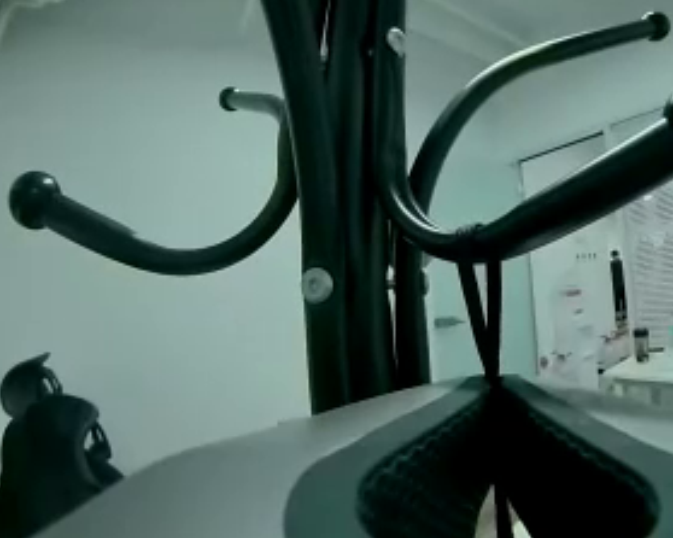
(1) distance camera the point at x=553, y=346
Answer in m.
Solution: approximately 2.87 meters
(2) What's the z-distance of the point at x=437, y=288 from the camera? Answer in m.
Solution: approximately 2.86 meters
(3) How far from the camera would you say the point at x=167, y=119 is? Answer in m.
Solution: approximately 2.24 meters
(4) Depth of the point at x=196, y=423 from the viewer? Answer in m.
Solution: approximately 2.28 meters
